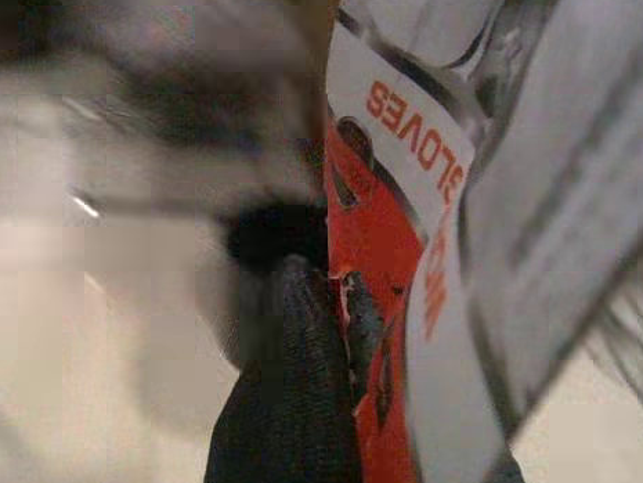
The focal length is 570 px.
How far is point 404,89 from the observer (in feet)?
0.27

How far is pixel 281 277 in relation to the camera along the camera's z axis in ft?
0.26

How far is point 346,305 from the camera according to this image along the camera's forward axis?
0.08m

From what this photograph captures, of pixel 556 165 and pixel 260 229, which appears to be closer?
pixel 556 165

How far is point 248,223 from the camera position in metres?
0.85

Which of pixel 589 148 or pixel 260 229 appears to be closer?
pixel 589 148

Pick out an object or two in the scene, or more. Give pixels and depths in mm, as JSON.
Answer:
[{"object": "orange-and-white glove packet", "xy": [393, 195], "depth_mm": 79}]

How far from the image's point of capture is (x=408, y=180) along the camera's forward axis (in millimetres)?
78

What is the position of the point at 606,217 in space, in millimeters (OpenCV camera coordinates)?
(27, -2, 55)

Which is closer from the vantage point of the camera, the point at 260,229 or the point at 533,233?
the point at 533,233

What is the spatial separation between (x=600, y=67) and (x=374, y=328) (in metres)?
0.04

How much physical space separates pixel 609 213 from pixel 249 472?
44 millimetres

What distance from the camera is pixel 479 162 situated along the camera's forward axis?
5.7cm

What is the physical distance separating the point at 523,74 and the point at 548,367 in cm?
2.6

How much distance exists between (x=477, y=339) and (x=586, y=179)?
20 mm

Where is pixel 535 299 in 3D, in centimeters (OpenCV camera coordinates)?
(1.7, 0.5, 4.6)

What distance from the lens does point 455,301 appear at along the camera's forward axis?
55 mm

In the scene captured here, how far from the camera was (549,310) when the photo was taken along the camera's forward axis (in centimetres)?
4.6
